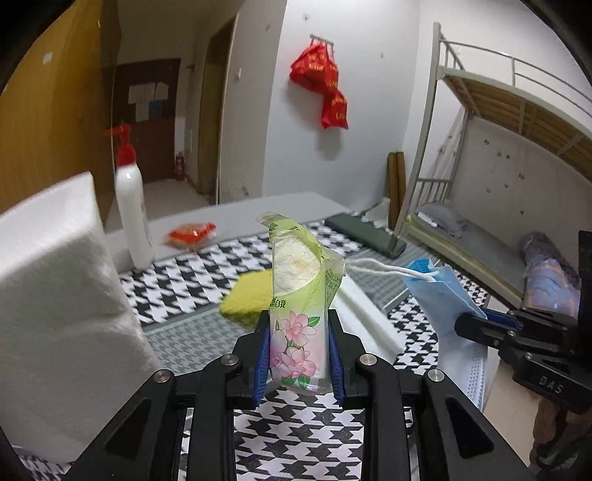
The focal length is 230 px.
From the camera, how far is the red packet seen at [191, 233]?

0.331 metres

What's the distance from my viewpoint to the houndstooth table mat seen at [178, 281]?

0.272 metres

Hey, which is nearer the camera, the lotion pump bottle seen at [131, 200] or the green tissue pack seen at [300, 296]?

The green tissue pack

